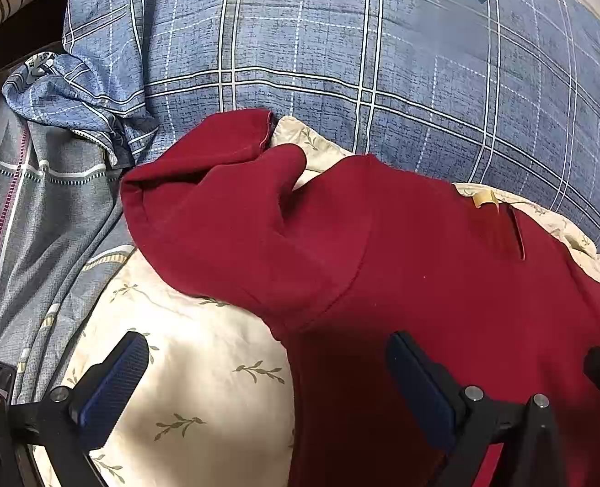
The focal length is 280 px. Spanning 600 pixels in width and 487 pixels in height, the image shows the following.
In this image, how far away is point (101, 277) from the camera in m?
0.166

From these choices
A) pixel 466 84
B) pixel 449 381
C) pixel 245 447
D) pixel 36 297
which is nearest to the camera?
pixel 449 381

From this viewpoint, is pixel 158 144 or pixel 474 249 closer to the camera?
pixel 474 249

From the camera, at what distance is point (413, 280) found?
0.167m

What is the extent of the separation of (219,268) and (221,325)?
3.1cm

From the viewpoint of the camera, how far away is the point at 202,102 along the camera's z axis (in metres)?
0.267

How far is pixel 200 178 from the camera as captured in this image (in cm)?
22.9

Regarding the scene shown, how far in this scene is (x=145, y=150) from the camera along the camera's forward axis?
0.961ft

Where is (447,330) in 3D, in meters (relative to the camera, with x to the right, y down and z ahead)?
(0.090, 0.050, 0.146)

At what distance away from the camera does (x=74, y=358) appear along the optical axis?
0.123 meters

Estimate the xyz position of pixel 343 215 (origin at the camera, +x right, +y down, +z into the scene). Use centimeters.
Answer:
(3.1, -2.0, 19.9)

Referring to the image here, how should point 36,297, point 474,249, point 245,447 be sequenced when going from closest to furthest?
1. point 245,447
2. point 36,297
3. point 474,249

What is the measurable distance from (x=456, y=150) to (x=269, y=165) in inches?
8.67

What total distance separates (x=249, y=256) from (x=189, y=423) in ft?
0.294

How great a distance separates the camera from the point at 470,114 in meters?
0.245

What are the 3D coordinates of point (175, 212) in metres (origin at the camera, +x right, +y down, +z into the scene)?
(-0.082, -0.021, 0.174)

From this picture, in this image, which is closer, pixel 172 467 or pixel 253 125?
pixel 172 467

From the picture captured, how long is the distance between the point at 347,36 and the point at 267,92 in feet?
0.350

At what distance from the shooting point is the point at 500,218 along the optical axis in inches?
9.75

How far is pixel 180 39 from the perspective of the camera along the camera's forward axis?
0.778 ft

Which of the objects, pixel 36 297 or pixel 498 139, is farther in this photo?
pixel 498 139

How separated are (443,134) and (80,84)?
0.418 metres

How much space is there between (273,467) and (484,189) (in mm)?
329
